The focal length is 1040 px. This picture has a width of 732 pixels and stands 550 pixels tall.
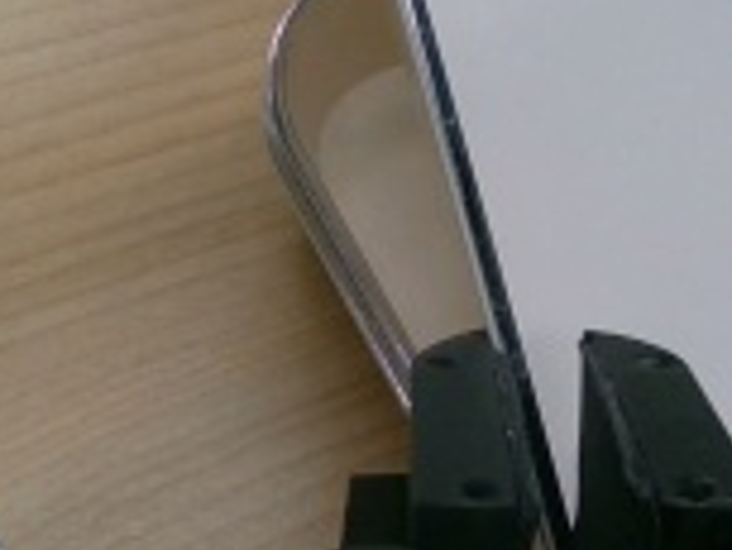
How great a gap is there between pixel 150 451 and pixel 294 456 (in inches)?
0.75

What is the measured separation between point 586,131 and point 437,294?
1.32 inches

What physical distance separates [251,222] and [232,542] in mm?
52

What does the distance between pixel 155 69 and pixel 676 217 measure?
88mm

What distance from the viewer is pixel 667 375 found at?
92 millimetres

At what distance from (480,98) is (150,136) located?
5.9 cm

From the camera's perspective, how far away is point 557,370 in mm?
119

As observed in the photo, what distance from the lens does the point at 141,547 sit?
5.21 inches

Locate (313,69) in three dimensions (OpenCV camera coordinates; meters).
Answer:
(-0.008, -0.033, 0.172)

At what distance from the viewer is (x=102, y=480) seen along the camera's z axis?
0.137 metres

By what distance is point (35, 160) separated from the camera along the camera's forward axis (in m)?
0.163

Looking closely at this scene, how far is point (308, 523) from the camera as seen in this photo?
0.452 ft

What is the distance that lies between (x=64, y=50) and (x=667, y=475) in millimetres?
132

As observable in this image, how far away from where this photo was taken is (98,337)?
148 millimetres

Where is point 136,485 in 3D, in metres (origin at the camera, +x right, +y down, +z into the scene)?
(-0.030, 0.028, 0.137)

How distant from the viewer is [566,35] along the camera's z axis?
0.147 m

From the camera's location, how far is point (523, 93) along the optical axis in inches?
5.49

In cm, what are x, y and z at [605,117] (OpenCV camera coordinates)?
(3.4, -2.2, 14.5)
